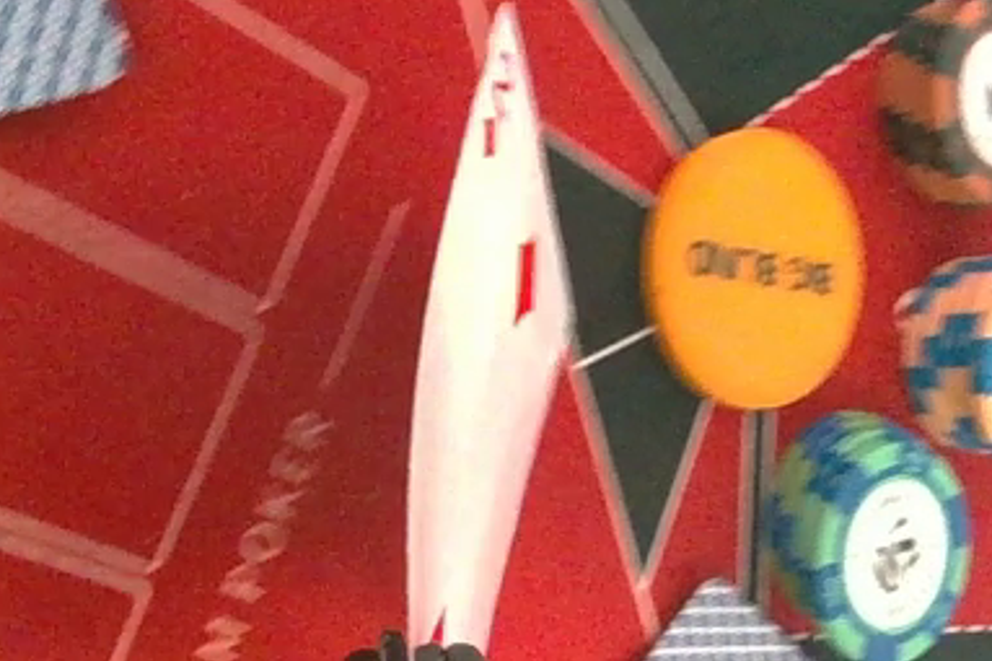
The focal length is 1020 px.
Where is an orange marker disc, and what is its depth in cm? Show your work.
Pixel: (749, 239)
Edge pixels: (753, 128), (753, 408)
Size in the image = 408 - 128 = 280 px
Real size ≈ 4.8 cm
Depth = focal length * real size / size in the image = 1020 * 4.8 / 280 = 17.5 cm
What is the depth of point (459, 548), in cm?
9.7
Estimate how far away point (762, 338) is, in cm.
17.5
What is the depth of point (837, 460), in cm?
17.7
